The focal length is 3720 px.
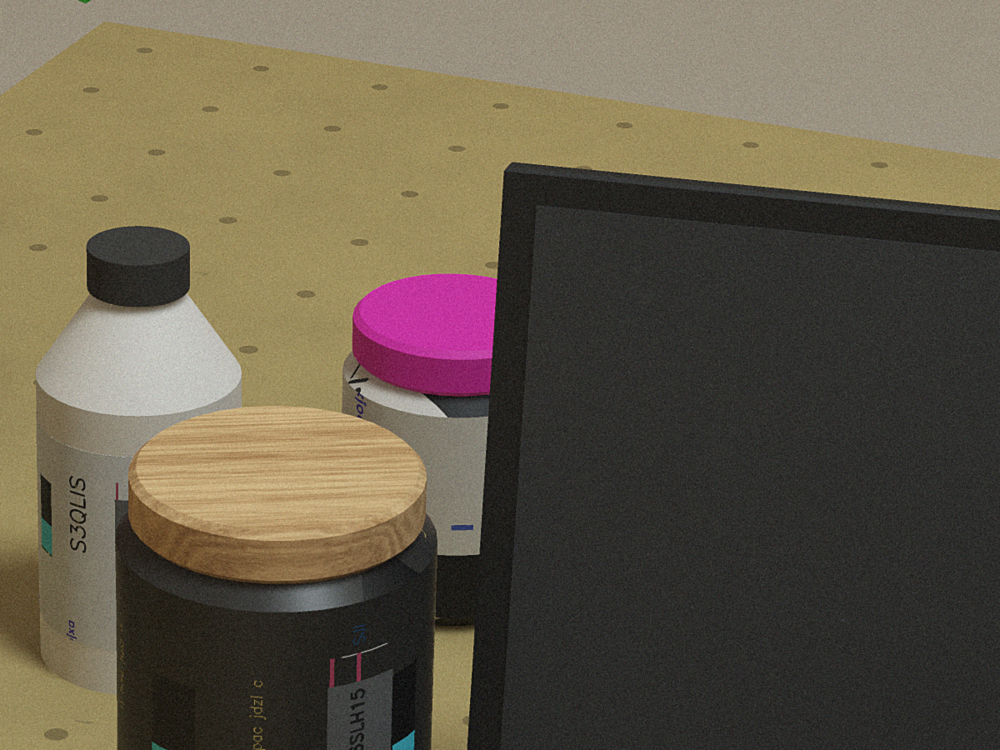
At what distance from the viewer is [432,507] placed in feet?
3.72

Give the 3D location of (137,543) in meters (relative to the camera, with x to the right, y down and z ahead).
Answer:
(-0.091, 0.042, 0.934)

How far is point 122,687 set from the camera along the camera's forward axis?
952 millimetres

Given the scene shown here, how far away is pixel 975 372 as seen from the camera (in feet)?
3.07

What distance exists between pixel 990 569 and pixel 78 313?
0.962 ft

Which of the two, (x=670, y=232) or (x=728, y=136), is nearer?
(x=670, y=232)

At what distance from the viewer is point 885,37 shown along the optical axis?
3.67m

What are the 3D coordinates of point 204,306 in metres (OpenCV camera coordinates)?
(-0.109, -0.025, 1.376)

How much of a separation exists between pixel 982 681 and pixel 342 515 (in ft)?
0.57

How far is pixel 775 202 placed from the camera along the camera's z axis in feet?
3.06

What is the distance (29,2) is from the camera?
144.64 inches

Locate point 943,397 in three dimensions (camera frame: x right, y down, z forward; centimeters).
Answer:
(11.2, 0.6, 93.8)

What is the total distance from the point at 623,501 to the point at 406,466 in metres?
0.06

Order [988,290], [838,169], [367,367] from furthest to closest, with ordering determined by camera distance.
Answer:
[838,169] > [367,367] > [988,290]

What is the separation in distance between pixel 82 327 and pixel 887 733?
0.27 m

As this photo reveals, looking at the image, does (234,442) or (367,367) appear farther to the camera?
(367,367)

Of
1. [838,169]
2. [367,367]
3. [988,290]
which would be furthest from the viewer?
[838,169]

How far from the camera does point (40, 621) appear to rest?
112.8cm

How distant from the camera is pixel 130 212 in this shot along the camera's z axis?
1.46 m

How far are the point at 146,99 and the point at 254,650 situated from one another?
0.69m

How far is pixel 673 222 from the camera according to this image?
93.8 centimetres
